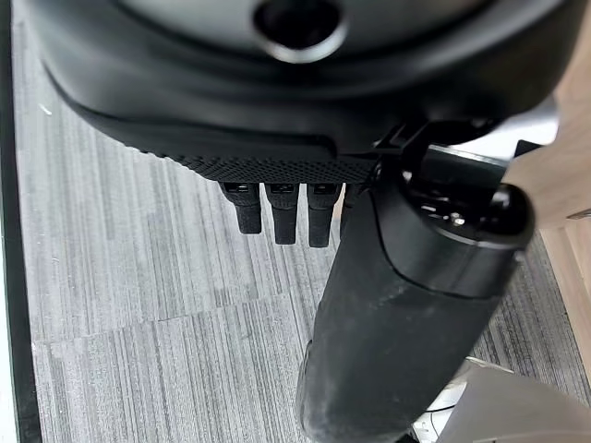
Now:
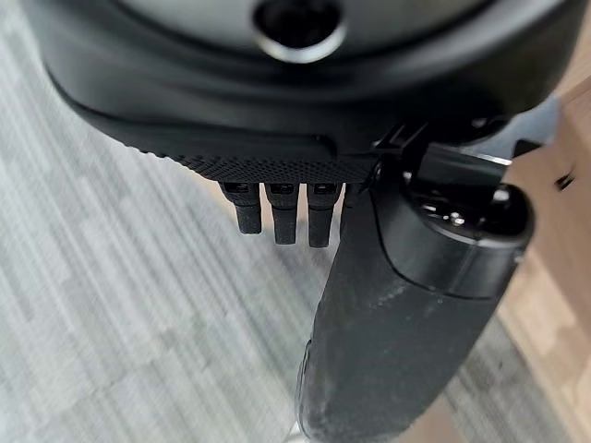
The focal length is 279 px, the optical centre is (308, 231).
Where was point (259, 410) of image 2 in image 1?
[284, 400]
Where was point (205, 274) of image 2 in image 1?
[272, 246]
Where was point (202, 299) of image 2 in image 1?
[262, 270]
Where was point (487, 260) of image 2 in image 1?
on the gripper
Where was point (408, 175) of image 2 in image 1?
on the gripper
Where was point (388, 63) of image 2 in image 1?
on the gripper
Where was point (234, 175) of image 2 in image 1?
on the gripper
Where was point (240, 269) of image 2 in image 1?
[306, 253]
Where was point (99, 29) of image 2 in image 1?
on the gripper
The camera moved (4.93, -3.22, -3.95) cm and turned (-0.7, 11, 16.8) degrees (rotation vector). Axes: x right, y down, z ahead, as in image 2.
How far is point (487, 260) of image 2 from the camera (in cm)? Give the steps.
Match in image 1: it moves with the camera, so can't triangulate
Estimated depth ~ 4.7 cm
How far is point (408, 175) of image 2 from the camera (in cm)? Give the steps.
Match in image 1: it moves with the camera, so can't triangulate
Estimated depth ~ 5.5 cm
